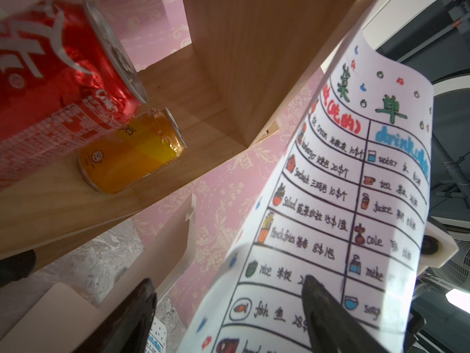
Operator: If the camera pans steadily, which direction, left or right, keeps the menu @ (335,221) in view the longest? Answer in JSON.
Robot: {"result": "right"}
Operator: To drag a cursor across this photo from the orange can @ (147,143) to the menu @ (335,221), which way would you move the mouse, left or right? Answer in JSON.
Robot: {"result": "right"}
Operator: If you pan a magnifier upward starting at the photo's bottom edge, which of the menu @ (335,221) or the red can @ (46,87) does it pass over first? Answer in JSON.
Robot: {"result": "the menu"}
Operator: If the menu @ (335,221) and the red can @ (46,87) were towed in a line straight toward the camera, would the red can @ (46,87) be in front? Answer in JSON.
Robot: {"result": "yes"}
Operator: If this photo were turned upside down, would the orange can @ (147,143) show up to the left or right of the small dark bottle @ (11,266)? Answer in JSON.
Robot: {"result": "left"}
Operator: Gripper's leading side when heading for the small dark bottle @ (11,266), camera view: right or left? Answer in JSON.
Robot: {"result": "left"}
